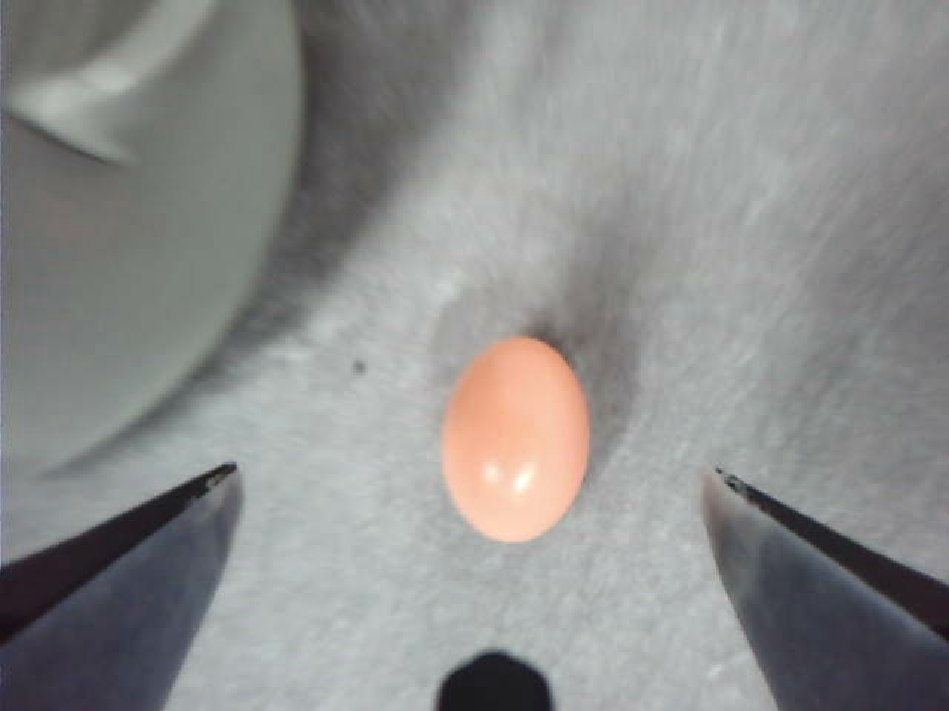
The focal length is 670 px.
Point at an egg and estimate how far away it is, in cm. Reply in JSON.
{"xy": [516, 439], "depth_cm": 18.2}
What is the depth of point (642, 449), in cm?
21.2
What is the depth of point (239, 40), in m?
0.176
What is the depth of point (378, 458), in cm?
22.8
